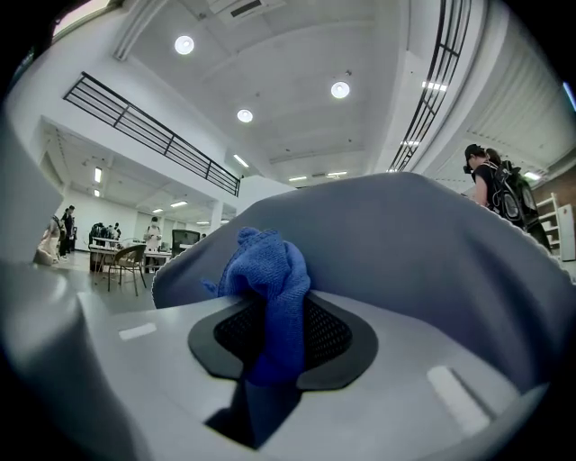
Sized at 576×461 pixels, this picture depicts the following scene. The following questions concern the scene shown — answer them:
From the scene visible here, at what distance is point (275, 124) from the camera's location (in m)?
5.01

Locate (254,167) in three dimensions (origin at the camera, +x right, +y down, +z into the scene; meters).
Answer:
(-1.781, -3.194, 6.966)

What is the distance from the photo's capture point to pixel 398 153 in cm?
311.9

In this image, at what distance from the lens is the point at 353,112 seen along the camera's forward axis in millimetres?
4027

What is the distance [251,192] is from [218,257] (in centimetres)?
500.4

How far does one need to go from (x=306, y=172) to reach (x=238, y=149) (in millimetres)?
4349

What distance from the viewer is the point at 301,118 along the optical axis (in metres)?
4.66

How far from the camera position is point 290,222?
0.15 m

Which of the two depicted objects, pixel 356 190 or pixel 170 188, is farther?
pixel 170 188

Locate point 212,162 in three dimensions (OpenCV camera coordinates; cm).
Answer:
(-255.9, -221.4, 411.5)

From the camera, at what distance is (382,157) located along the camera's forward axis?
503.4cm

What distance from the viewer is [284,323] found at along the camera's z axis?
88 mm

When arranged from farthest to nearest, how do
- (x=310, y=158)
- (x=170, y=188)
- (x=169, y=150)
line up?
1. (x=310, y=158)
2. (x=170, y=188)
3. (x=169, y=150)

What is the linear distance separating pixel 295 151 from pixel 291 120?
1.93 m

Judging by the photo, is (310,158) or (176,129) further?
(310,158)

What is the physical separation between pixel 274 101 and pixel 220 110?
2.03m

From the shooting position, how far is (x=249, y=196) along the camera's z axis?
190.13 inches
